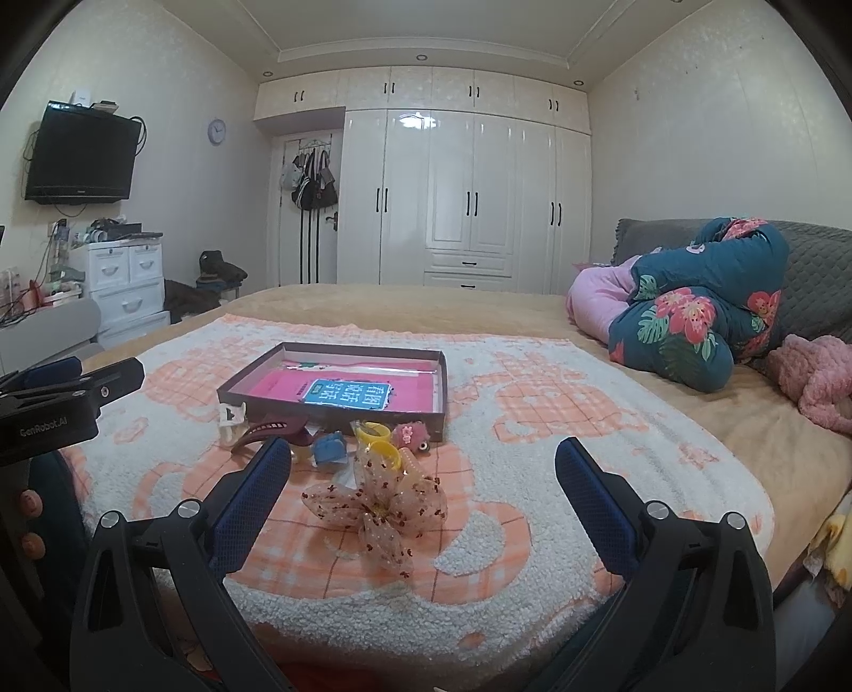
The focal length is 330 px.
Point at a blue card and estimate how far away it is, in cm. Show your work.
Location: (326, 393)
Edge pixels: (306, 391), (389, 397)
Span in the image = √((389 − 306)² + (397 − 391)²) = 83 px
Physical span ≈ 12.7 cm
Depth = focal length × physical span ÷ span in the image = 330 × 12.7 ÷ 83 = 50.5 cm
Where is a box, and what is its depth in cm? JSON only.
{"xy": [273, 385], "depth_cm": 48.8}
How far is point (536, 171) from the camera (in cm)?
258.1
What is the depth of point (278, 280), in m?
3.433
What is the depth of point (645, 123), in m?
1.570
